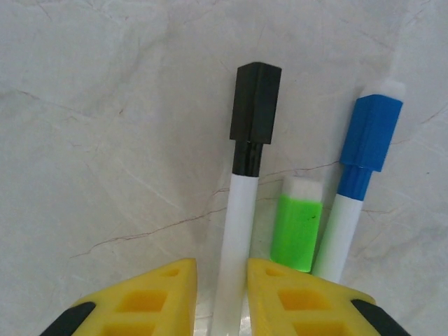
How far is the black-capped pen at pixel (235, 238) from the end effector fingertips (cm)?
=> 1.4 cm
